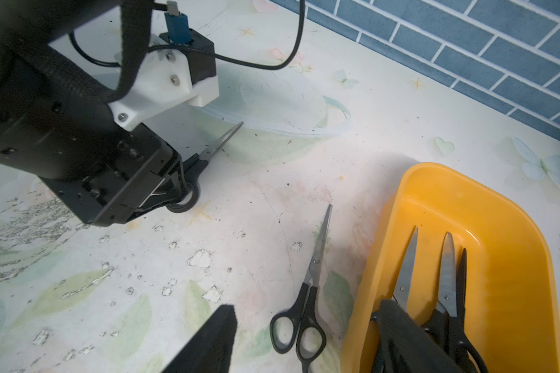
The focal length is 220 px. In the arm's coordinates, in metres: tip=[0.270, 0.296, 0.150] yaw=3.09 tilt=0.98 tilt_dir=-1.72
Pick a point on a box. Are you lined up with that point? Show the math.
Box: at (457, 200)
Where the gripper would land if it went straight down: (281, 312)
Error right in the image: about 0.209 m
Error up in the image: about 0.116 m
Image right, in the arm's axes = (cos(yaw), sin(yaw)) = (cos(3.09), sin(3.09)) = (-0.999, 0.052)
Image up, in the arm's axes = (-sin(yaw), cos(yaw)) = (-0.052, -0.999)
Move = error right * image right + error up * image up = 0.209 * (-0.999, 0.052) + 0.116 * (-0.052, -0.999) = (-0.215, -0.105) m
Goal = tip + move = (0.270, 0.296) + (-0.215, -0.105) = (0.055, 0.191) m
Length of the move = sqrt((-0.215)^2 + (-0.105)^2) = 0.239 m
Lined up (within 0.02 m)? 0.239 >= 0.02, so no
